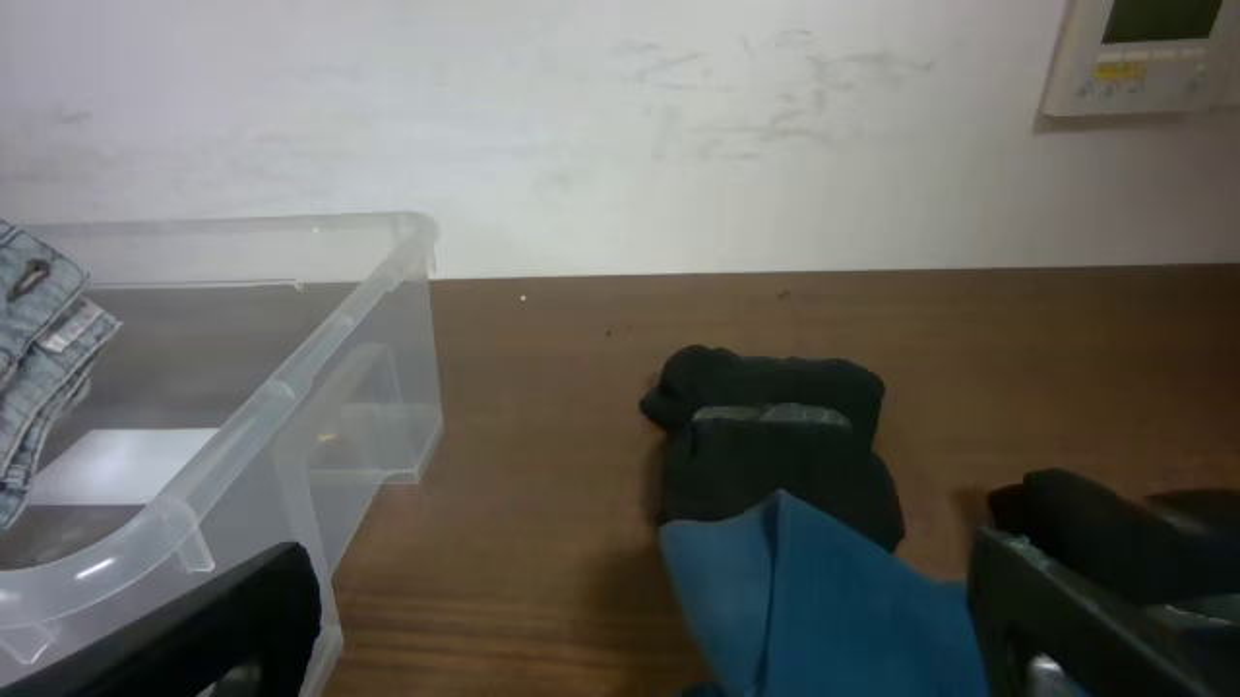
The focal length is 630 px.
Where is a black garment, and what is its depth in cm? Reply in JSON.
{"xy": [712, 378], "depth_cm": 40.3}
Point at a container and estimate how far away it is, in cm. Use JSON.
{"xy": [324, 415], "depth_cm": 28.1}
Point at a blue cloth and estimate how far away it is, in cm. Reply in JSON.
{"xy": [820, 620], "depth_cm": 19.9}
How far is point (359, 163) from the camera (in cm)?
58.3
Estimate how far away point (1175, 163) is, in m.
0.546
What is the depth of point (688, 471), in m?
0.323
